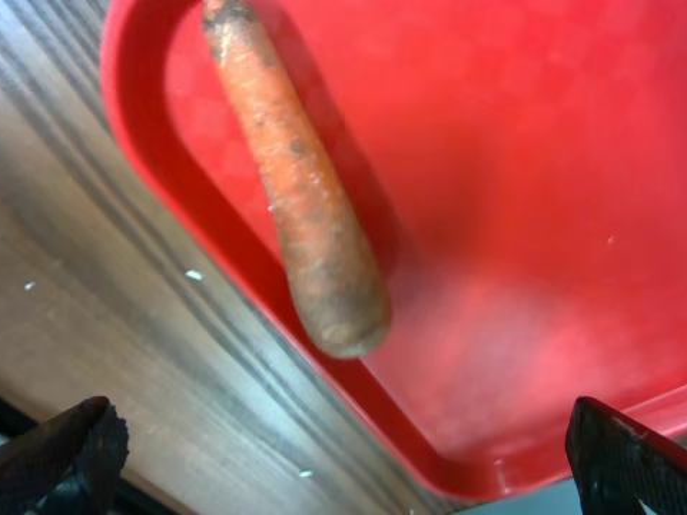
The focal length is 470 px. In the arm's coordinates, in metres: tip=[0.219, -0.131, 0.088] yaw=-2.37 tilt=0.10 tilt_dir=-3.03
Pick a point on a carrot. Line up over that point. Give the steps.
Carrot: pixel (337, 285)
Where the gripper would land: (326, 256)
Gap right in the image ≈ 0.004 m
Gap up in the image ≈ -0.011 m
Image right, in the arm's axes = (cos(yaw), sin(yaw)) = (cos(-2.37), sin(-2.37)) = (-0.717, -0.697)
Image up, in the arm's axes = (-sin(yaw), cos(yaw)) = (0.697, -0.717)
Move = gap right × image right + gap up × image up = 0.004 × (-0.717, -0.697) + (-0.011) × (0.697, -0.717) = (-0.011, 0.005) m
Goal = tip + move = (0.219, -0.131) + (-0.011, 0.005) = (0.208, -0.126) m
Distance to move = √((-0.011)² + 0.005²) = 0.012 m
Lined up to begin with (within 0.02 m)? 0.012 < 0.02, so yes
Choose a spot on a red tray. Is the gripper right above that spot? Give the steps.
Red tray: pixel (563, 135)
Where the gripper would land: (326, 256)
Gap right in the image ≈ 0.089 m
Gap up in the image ≈ 0.032 m
Image right, in the arm's axes = (cos(yaw), sin(yaw)) = (cos(-2.37), sin(-2.37)) = (-0.717, -0.697)
Image up, in the arm's axes = (-sin(yaw), cos(yaw)) = (0.697, -0.717)
Move = gap right × image right + gap up × image up = 0.089 × (-0.717, -0.697) + 0.032 × (0.697, -0.717) = (-0.042, -0.085) m
Goal = tip + move = (0.219, -0.131) + (-0.042, -0.085) = (0.177, -0.216) m
Distance to move = √((-0.042)² + (-0.085)²) = 0.095 m
Lined up (within 0.02 m)? 0.095 ≥ 0.02, so no
